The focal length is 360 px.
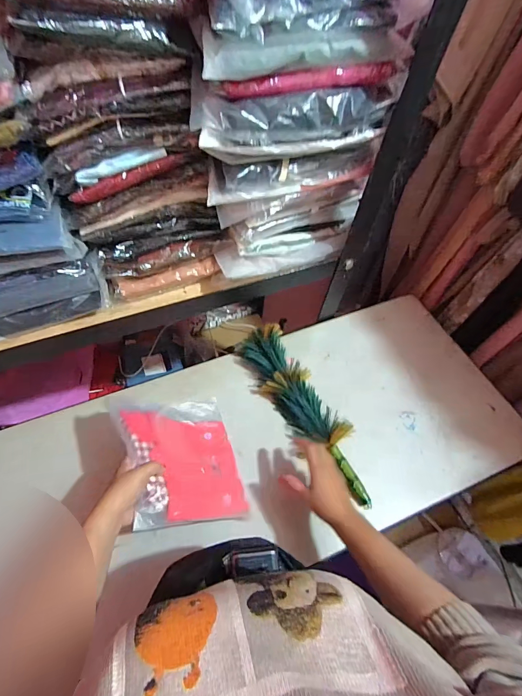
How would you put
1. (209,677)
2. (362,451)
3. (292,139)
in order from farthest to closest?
1. (362,451)
2. (292,139)
3. (209,677)

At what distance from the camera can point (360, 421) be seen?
798mm

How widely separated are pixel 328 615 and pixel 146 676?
14.0 centimetres

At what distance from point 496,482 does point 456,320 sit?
50.3 centimetres

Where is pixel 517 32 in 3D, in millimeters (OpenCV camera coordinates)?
(441, -547, 662)

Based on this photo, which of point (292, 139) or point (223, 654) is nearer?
point (223, 654)

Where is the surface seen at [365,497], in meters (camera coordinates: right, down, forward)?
(0.187, 0.274, 0.675)

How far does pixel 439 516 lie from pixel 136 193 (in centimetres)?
137.3

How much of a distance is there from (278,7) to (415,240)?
763mm

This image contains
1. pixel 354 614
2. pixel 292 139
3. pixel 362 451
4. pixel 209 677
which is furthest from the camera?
pixel 362 451

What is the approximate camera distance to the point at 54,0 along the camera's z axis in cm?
38.2

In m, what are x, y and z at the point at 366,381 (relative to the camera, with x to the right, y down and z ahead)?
(0.231, 0.074, 0.822)

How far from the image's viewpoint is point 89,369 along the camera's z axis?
1194 mm

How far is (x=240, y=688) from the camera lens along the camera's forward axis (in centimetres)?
24.0

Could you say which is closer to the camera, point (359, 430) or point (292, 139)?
point (292, 139)

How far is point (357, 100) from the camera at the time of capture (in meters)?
0.502

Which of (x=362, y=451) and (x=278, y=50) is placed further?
(x=362, y=451)

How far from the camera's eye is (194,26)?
1.552 feet

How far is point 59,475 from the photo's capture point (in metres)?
0.765

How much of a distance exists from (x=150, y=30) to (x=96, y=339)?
964mm

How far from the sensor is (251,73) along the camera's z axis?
45.3 cm

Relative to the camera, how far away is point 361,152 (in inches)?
22.97

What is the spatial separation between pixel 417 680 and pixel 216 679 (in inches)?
5.16
